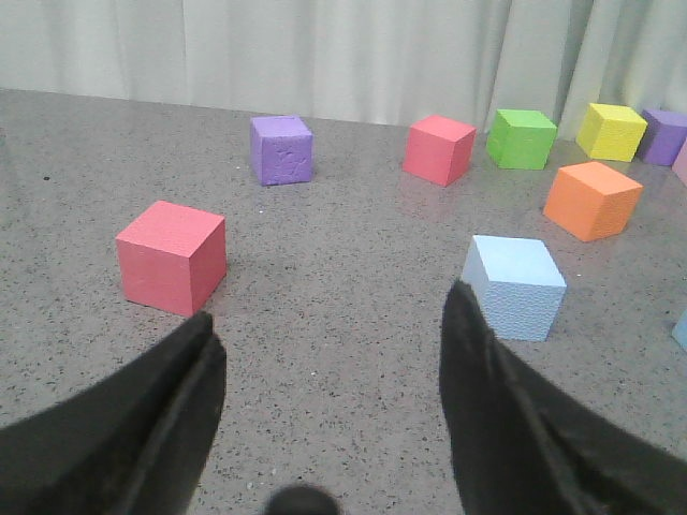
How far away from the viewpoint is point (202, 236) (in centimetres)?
40.3

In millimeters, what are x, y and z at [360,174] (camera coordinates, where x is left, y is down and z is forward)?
(-19, -73, 642)

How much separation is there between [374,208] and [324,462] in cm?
30.8

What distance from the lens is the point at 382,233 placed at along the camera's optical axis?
1.769 ft

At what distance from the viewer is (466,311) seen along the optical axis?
107 mm

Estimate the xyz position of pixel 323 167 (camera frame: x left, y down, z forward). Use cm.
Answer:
(2.6, -8.1, 65.0)

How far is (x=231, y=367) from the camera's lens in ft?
1.239

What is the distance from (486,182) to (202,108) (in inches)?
16.55

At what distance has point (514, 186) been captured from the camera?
65.0 centimetres

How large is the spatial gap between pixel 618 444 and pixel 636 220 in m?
0.612

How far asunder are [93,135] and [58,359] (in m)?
0.381

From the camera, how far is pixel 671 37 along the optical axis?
27.93 inches

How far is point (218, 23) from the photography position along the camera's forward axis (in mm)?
717

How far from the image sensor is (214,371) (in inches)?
4.10

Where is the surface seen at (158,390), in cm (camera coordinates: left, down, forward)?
(2.9, 2.4, 8.3)

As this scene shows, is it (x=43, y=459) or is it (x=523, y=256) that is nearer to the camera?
(x=43, y=459)

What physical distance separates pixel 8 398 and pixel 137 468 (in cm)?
33.2

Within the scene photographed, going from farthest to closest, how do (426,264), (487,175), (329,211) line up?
(487,175) > (329,211) > (426,264)

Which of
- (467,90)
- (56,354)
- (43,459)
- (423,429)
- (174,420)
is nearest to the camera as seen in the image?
(43,459)

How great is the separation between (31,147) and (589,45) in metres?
0.723

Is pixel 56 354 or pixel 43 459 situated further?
pixel 56 354

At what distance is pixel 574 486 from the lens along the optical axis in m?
0.069

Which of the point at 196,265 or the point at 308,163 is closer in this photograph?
the point at 196,265
